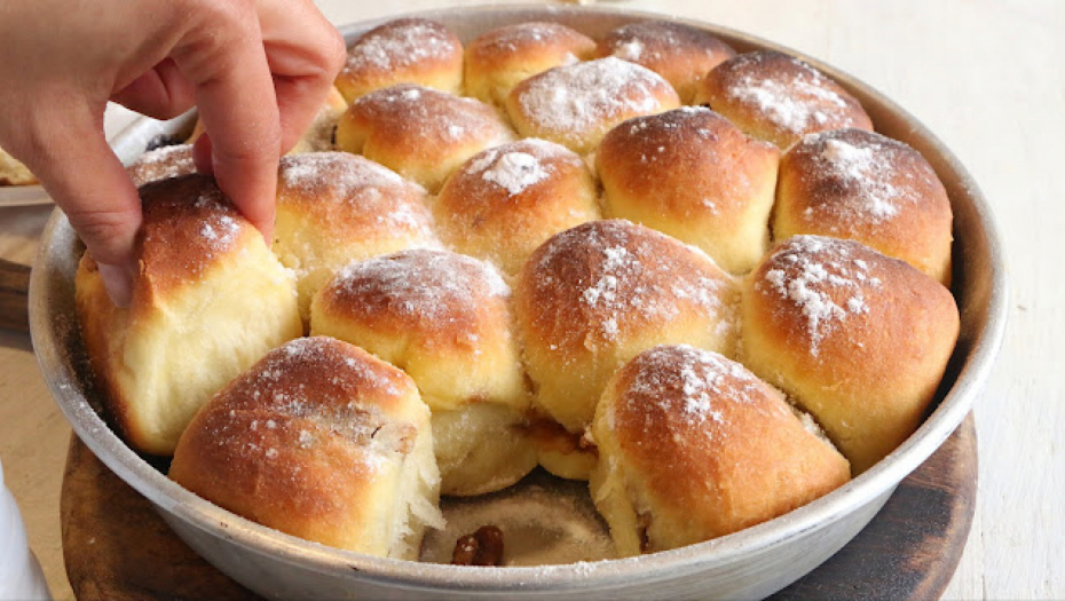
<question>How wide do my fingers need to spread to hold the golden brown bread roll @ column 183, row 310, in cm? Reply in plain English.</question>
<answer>In reality, the golden brown bread roll @ column 183, row 310 is 7.0 centimeters wide.</answer>
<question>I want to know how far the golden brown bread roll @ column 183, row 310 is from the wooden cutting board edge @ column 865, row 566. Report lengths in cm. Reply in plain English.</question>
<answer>Between the golden brown bread roll @ column 183, row 310 and the wooden cutting board edge @ column 865, row 566, the distance is 19.4 centimeters.</answer>
